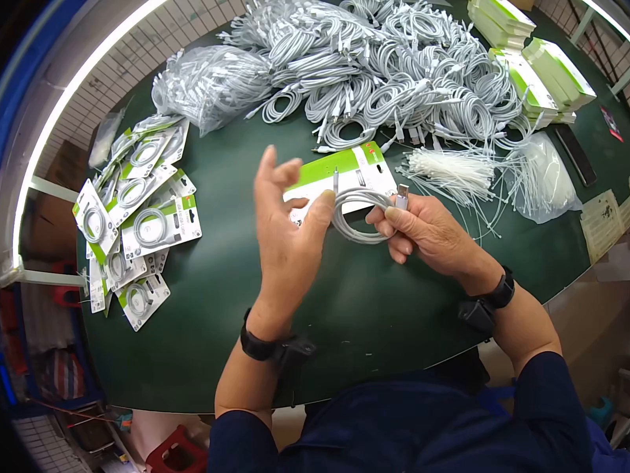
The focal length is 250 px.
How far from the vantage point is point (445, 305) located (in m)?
0.356

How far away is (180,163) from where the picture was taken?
1.663 feet

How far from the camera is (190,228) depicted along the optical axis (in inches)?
17.74

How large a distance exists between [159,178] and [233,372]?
0.408 meters

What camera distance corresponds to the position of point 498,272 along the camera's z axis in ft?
0.776

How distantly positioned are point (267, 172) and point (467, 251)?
9.45 inches

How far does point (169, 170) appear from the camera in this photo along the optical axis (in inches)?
17.50

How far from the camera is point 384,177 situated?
37.9 centimetres

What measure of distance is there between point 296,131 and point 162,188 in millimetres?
328

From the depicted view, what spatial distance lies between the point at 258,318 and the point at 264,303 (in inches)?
0.82

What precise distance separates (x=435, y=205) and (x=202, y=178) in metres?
0.465

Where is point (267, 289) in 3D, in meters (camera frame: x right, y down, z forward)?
(-0.050, 0.054, 0.246)

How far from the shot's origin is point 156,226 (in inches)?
16.33

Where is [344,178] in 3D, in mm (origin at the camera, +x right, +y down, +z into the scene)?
(47, -94, 388)

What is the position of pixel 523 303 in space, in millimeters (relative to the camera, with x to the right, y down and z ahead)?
(281, 89, 232)

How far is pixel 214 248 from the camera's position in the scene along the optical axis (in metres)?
0.456

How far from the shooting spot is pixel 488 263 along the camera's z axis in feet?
0.774

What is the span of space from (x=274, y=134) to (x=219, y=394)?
0.476 m
